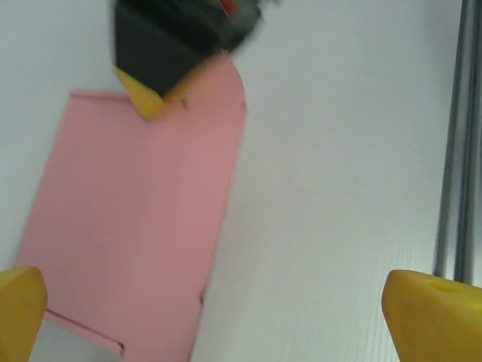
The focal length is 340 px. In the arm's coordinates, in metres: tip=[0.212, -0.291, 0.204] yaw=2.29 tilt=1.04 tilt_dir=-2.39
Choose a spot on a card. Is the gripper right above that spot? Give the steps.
Card: at (140, 221)
Going straight down, the gripper lands at: (234, 344)
Offset right in the picture ~ -0.052 m
Offset up in the picture ~ 0.057 m
Picture right, in the arm's axes = (cos(yaw), sin(yaw)) = (cos(2.29), sin(2.29)) = (-0.659, 0.752)
Picture up, in the arm's axes = (-sin(yaw), cos(yaw)) = (-0.752, -0.659)
Move = offset right * picture right + offset up * picture up = -0.052 * (-0.659, 0.752) + 0.057 * (-0.752, -0.659) = (-0.009, -0.077) m
New position = tip + move = (0.212, -0.291) + (-0.009, -0.077) = (0.203, -0.368) m
Distance to move = sqrt((-0.009)**2 + (-0.077)**2) = 0.078 m
Lined up (within 0.02 m)? 0.078 >= 0.02, so no
